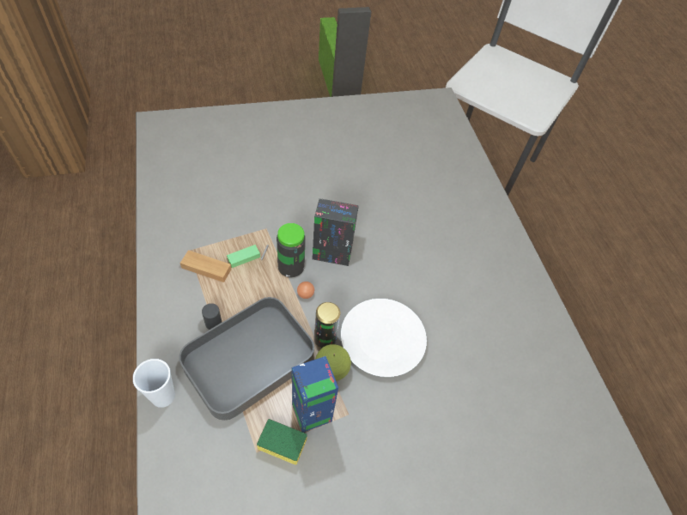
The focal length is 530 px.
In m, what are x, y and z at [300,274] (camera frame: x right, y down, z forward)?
(-0.110, 0.042, 1.333)

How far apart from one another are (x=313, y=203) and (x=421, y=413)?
64.0cm

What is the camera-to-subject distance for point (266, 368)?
1188 millimetres

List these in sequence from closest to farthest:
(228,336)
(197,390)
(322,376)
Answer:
(322,376), (197,390), (228,336)

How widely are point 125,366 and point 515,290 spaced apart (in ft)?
4.333

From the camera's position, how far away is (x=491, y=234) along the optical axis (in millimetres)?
1467

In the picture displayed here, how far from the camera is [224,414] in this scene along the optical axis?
1.086 metres

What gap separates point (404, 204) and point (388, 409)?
601 mm

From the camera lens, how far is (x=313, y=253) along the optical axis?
134.9 centimetres

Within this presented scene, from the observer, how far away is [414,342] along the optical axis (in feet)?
4.086

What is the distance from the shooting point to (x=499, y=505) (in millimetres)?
1064

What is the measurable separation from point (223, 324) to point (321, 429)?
32.2cm

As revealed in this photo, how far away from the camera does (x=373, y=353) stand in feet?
4.032

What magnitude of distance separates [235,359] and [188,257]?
0.980 feet

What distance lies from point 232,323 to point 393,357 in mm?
384

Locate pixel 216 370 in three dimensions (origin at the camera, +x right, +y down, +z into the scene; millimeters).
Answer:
(-282, 252, 1176)

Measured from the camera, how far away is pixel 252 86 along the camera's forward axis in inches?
108.06

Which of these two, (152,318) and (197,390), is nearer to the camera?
(197,390)

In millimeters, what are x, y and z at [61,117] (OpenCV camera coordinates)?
(-1116, -555, 2088)

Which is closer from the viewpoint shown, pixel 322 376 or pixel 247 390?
pixel 322 376

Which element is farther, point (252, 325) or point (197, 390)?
point (252, 325)

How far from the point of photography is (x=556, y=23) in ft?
6.901

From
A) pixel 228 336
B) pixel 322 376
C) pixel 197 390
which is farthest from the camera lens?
pixel 228 336
